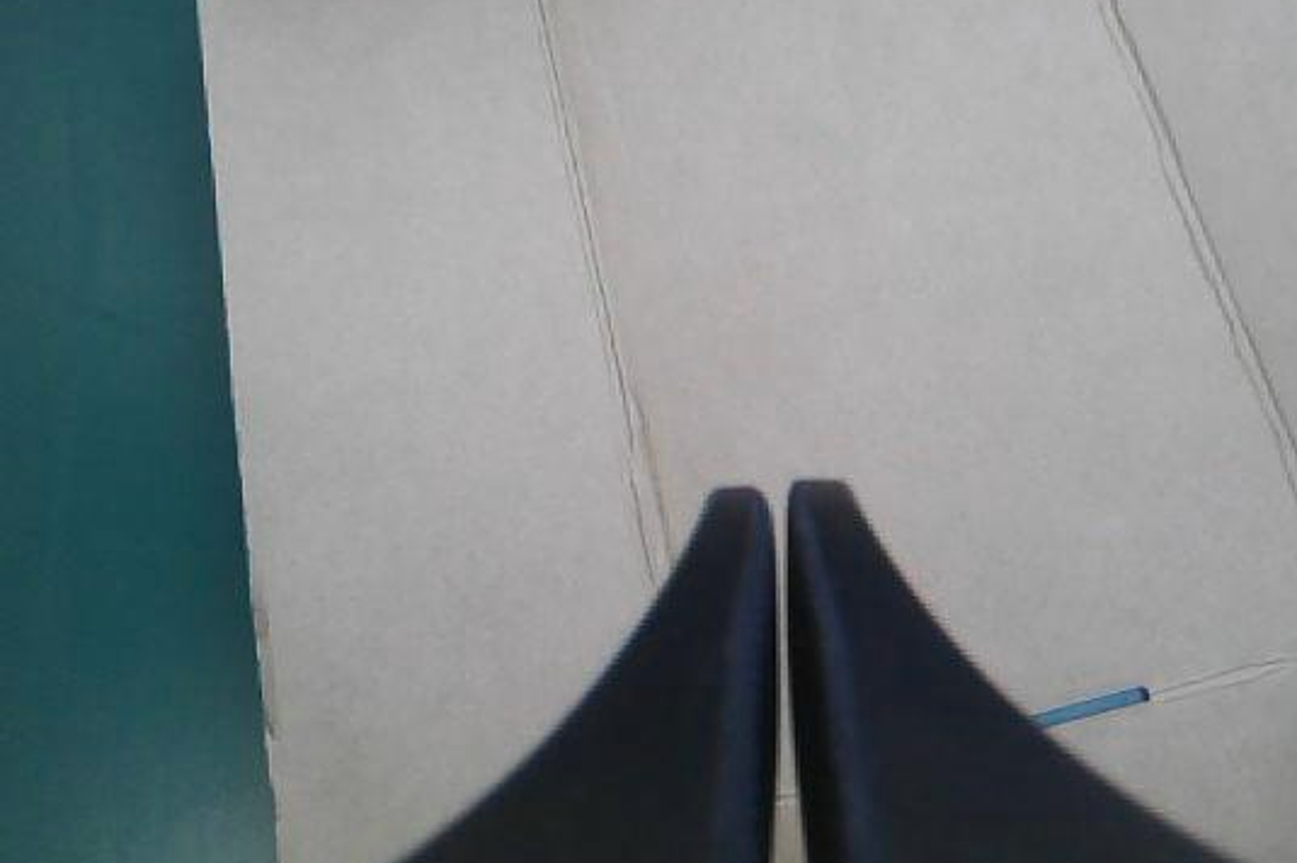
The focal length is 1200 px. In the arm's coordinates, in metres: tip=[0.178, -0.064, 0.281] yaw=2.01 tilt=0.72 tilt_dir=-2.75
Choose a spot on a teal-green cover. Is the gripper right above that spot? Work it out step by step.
Teal-green cover: pixel (132, 718)
Spot straight below the gripper: (746, 655)
Error right in the picture ≈ -0.162 m
Error up in the picture ≈ -0.011 m
Picture right, in the arm's axes = (cos(yaw), sin(yaw)) = (cos(2.01), sin(2.01)) = (-0.425, 0.905)
Picture up, in the arm's axes = (-sin(yaw), cos(yaw)) = (-0.905, -0.425)
Move = error right · picture right + error up · picture up = -0.162 · (-0.425, 0.905) + (-0.011) · (-0.905, -0.425) = (0.079, -0.142) m
Goal = tip + move = (0.178, -0.064) + (0.079, -0.142) = (0.257, -0.206) m
Length of the move = √(0.079² + (-0.142)²) = 0.162 m
Lined up (within 0.02 m)? 0.162 ≥ 0.02, so no
